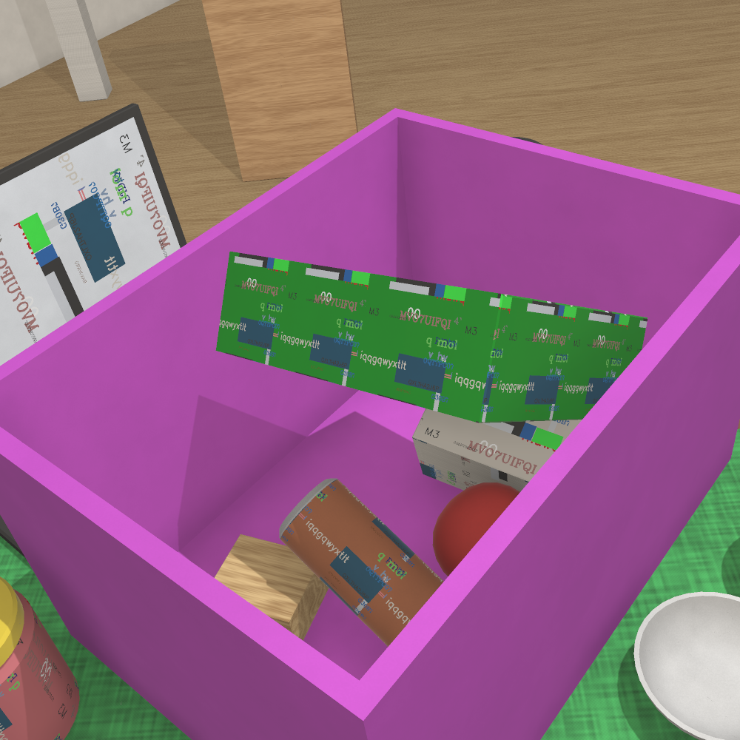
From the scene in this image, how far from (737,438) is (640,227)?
0.205 meters

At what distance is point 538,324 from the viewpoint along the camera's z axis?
0.443m

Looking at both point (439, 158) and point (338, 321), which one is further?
point (439, 158)

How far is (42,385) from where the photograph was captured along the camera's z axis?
51.6 cm

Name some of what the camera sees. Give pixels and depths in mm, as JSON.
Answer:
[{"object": "box", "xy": [426, 340], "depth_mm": 443}]

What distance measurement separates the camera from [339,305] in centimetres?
48.3

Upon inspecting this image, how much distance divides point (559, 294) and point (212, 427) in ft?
0.913

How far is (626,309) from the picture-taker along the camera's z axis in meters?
0.647

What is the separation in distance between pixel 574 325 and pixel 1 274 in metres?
0.510

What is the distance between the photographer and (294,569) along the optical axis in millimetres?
599

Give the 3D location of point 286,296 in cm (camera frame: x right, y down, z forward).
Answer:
(-4.8, -4.2, 51.1)

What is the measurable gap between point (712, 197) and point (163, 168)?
272.9 centimetres

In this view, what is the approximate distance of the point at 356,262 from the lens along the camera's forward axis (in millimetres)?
709

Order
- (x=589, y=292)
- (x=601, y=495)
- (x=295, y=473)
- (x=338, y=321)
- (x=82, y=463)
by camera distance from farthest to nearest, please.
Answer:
(x=295, y=473) > (x=589, y=292) > (x=82, y=463) > (x=338, y=321) > (x=601, y=495)

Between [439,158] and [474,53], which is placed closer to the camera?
[439,158]

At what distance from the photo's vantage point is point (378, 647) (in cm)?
58.8

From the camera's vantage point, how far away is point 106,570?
44.5 cm

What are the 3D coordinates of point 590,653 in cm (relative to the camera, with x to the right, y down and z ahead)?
(13.6, 17.4, 55.1)
